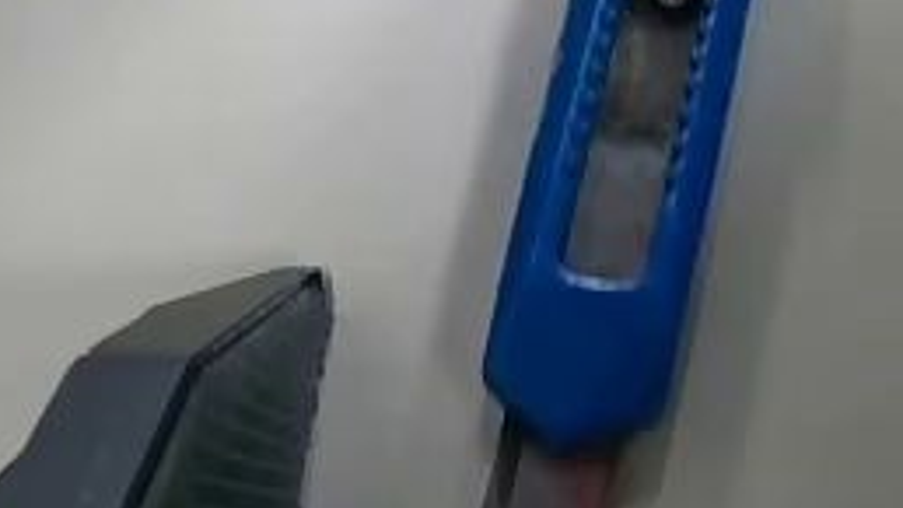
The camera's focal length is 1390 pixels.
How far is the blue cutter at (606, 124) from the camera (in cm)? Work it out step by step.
Real size ≈ 1.4 cm
Edge pixels: (543, 111), (717, 148)
Apparent size = √((717 - 543)² + (148 - 111)²) = 178 px
Depth = focal length × real size / apparent size = 1390 × 1.4 / 178 = 10.9 cm
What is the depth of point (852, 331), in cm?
11.0
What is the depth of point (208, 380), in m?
0.081
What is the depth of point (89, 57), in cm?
11.8
